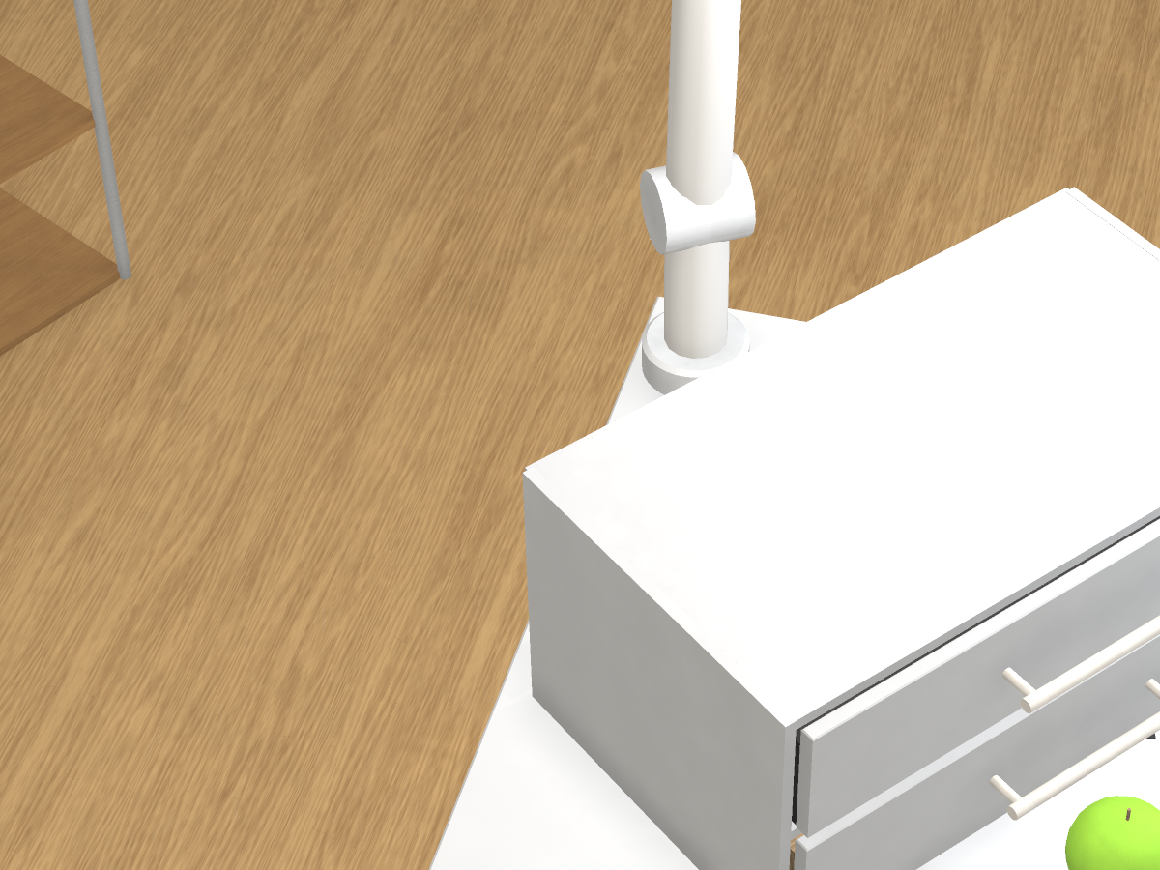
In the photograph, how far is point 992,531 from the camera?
201.7 cm

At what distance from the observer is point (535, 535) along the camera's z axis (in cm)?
209.3

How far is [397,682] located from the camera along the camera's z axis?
10.693 ft

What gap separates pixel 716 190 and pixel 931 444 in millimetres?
340

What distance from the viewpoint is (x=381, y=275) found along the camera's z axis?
3.751 m

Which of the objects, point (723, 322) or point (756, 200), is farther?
point (756, 200)

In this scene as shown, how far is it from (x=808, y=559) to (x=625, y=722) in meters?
0.197

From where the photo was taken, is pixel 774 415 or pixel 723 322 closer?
pixel 774 415

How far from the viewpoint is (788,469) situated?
2.063 m

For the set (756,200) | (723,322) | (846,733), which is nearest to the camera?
(846,733)

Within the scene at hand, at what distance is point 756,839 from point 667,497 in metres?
0.239

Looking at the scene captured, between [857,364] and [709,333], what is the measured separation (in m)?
0.301

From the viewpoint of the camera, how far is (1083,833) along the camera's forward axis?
6.718 ft

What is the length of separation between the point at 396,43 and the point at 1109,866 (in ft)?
7.585

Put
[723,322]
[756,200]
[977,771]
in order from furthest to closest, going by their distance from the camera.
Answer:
1. [756,200]
2. [723,322]
3. [977,771]

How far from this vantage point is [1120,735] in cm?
216.4

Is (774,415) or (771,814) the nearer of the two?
(771,814)

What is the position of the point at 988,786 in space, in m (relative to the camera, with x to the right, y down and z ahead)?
(0.284, 0.244, 2.084)

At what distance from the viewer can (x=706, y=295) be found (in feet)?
7.852

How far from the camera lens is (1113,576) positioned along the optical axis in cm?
202.0

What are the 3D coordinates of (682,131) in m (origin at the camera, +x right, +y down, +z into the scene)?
(0.078, -0.230, 2.276)

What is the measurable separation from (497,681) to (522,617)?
97 millimetres

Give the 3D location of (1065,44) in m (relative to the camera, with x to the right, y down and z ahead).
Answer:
(0.659, -0.529, 4.071)
